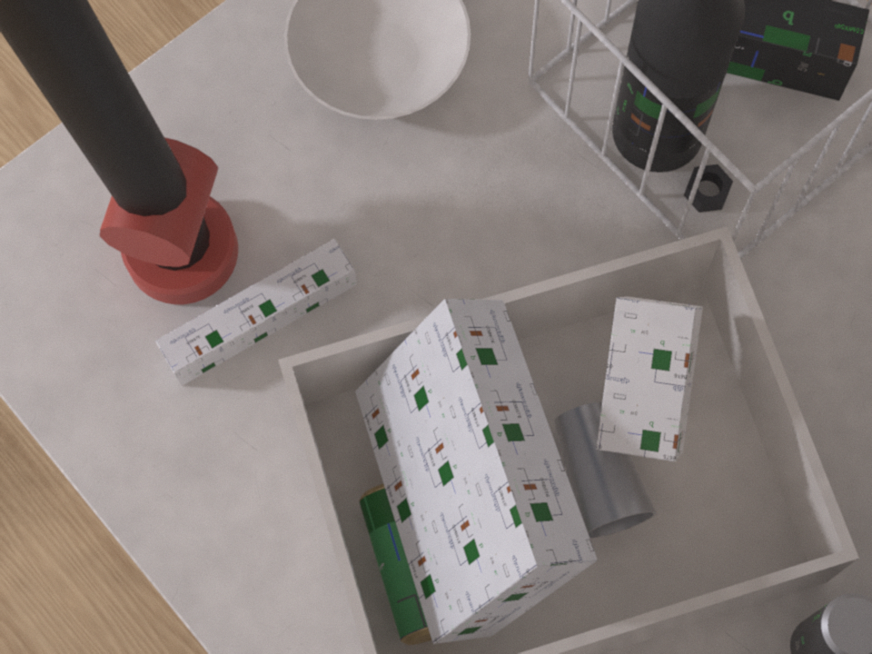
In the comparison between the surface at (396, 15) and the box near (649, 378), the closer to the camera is the box near (649, 378).
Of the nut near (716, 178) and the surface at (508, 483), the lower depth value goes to the surface at (508, 483).
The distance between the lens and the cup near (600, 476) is 1.36 metres.
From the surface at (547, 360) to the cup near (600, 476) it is 0.14 metres.
